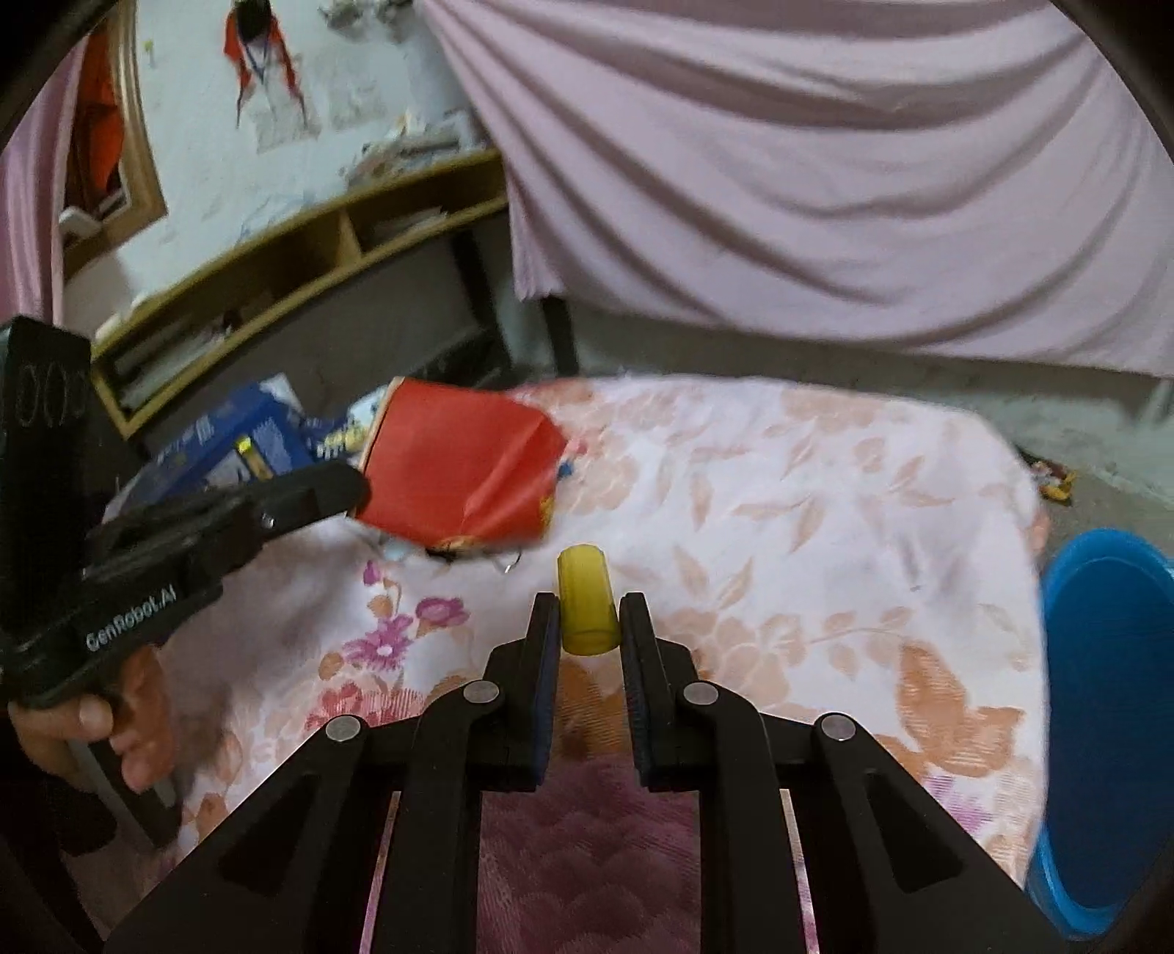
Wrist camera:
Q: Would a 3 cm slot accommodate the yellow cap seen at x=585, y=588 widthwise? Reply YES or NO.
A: YES
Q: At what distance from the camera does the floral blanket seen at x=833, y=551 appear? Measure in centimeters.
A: Around 17 cm.
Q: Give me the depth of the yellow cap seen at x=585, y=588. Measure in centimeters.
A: Its depth is about 12 cm.
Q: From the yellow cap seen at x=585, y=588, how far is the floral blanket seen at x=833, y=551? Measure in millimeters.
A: Just about 119 mm.
